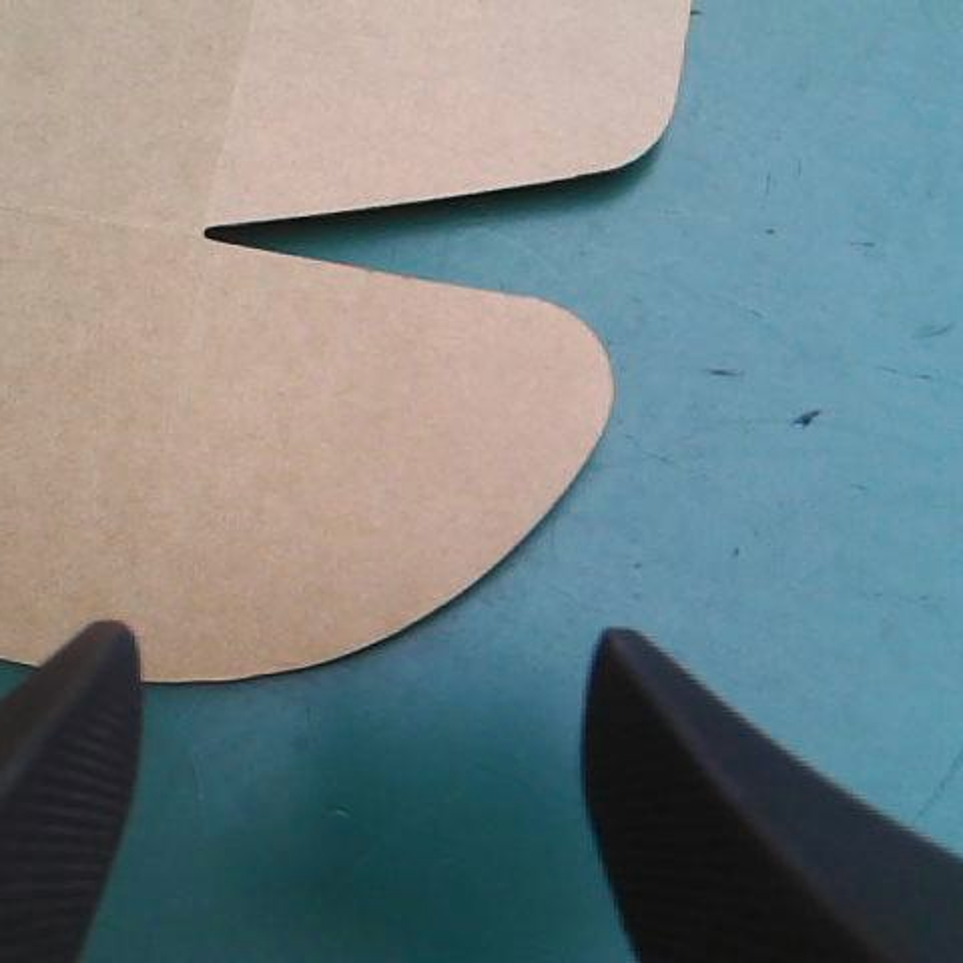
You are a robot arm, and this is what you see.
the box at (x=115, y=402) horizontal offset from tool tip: left 55 millimeters
